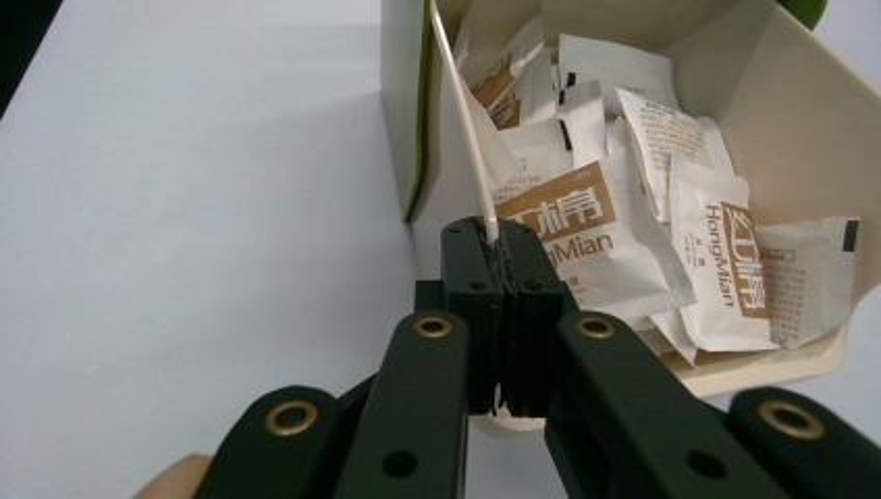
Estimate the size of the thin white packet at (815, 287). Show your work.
Actual size ≈ 4.0 cm
Edges: (806, 222), (822, 335)
Size in pixels = √((822 − 806)² + (335 − 222)²) = 114 px
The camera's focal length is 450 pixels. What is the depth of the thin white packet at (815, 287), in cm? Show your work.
Depth = focal length × actual size ÷ size in pixels = 450 × 4.0 ÷ 114 = 15.8 cm
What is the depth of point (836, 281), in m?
0.144
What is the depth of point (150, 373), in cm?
17.6
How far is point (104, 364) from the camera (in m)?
0.176
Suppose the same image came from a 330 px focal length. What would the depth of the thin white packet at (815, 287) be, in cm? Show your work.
Depth = focal length × actual size ÷ size in pixels = 330 × 4.0 ÷ 114 = 11.6 cm
